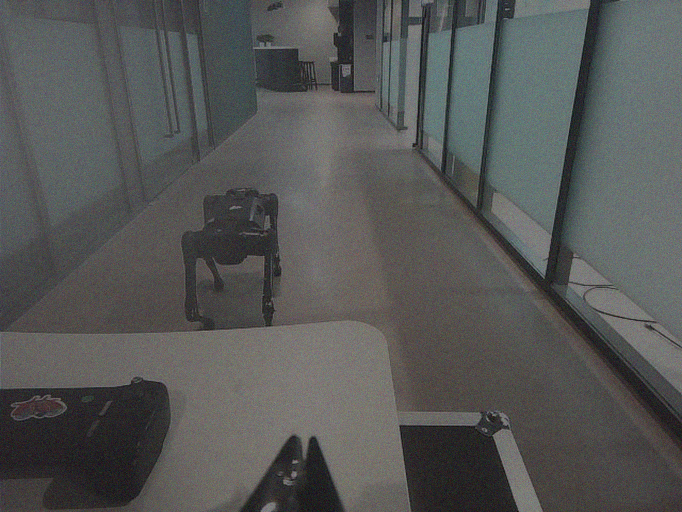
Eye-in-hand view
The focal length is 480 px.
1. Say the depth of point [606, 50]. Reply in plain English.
About 1.68 metres from the camera.
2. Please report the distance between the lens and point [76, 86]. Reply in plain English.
2.45 metres from the camera.
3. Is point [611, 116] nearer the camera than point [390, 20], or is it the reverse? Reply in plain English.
Point [611, 116] sits closer.
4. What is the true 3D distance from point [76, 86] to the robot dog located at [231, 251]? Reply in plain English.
Close to 1.52 metres.
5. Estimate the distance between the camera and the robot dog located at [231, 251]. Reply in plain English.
1.64 metres.
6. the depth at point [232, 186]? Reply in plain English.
3.82 metres from the camera.
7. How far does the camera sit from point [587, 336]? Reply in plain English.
Point [587, 336] sits about 1.80 metres away.
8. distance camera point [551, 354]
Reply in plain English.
Approximately 1.72 metres.
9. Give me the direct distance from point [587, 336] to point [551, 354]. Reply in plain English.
Around 0.19 metres.
